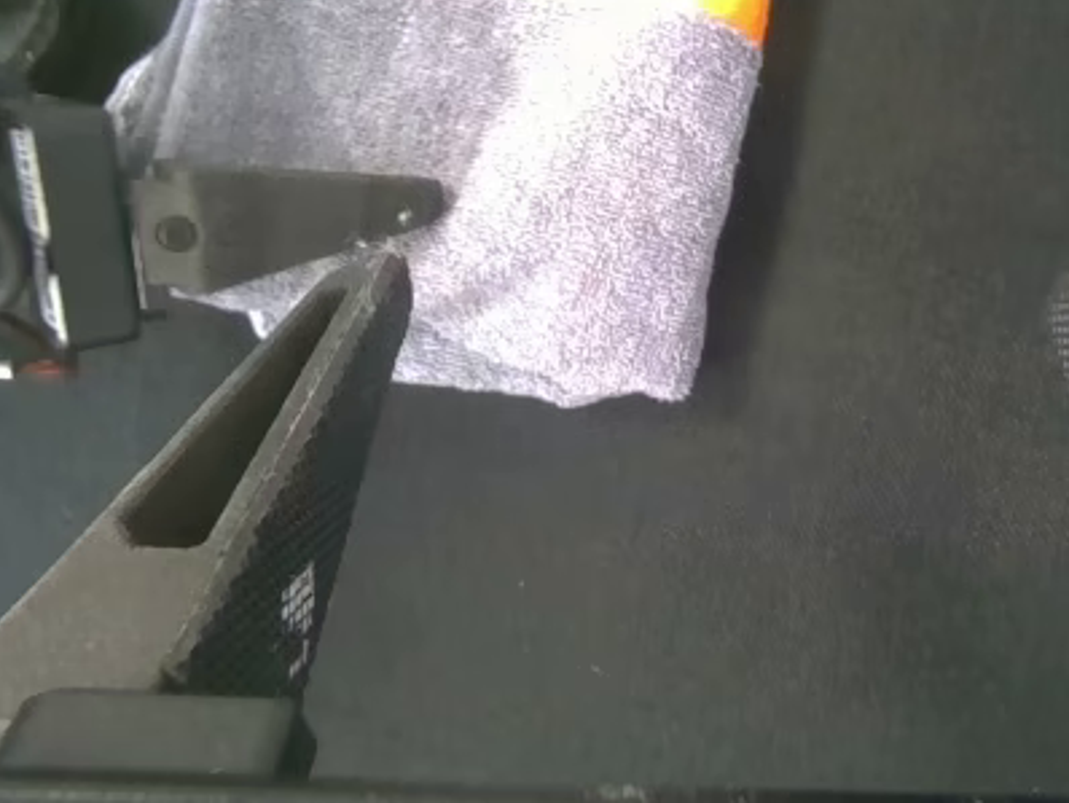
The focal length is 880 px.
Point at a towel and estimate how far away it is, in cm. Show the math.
Location: (474, 12)
Edge pixels: (169, 29), (739, 135)
Size in pixels = √((739 − 169)² + (135 − 29)²) = 580 px
Actual size ≈ 15.7 cm
Depth = focal length × actual size / size in pixels = 880 × 15.7 / 580 = 23.8 cm
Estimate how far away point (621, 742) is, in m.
0.270
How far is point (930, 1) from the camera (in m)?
0.256
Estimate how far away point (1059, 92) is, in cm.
24.8
